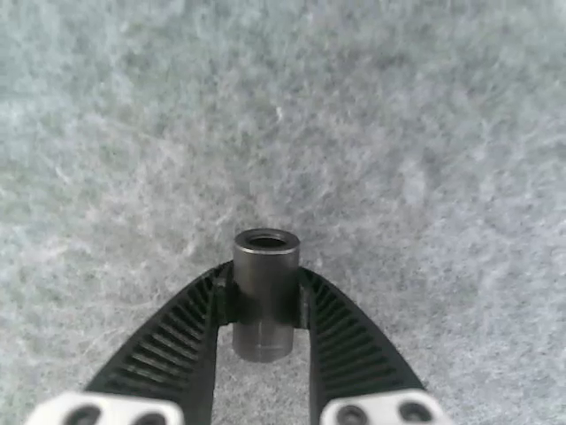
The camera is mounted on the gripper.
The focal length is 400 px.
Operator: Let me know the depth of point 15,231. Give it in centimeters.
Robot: about 12.5 cm
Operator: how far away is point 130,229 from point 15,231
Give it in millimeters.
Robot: about 35 mm
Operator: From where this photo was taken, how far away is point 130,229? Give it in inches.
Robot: about 5.0 in
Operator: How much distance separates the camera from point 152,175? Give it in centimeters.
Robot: about 12.2 cm
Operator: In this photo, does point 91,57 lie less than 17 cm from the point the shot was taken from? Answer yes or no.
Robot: yes
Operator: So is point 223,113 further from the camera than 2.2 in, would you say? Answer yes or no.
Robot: yes
